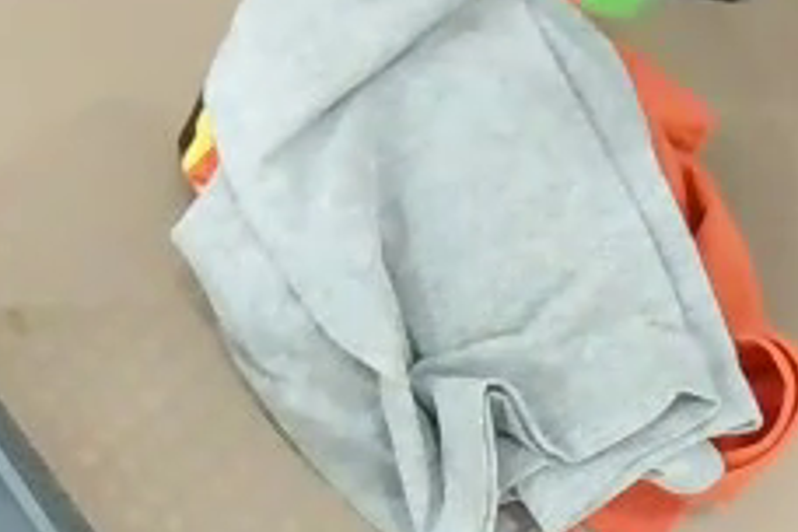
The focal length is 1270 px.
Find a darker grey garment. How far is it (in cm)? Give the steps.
Location: (435, 243)
Edge pixels: (220, 330), (643, 119)
Size in the image = √((643 − 220)² + (330 − 119)²) = 473 px
Physical size ≈ 19.3 cm
Depth = focal length × physical size ÷ size in the image = 1270 × 19.3 ÷ 473 = 51.8 cm
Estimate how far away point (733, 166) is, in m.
0.573
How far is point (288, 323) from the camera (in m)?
0.511
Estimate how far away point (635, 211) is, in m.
0.488
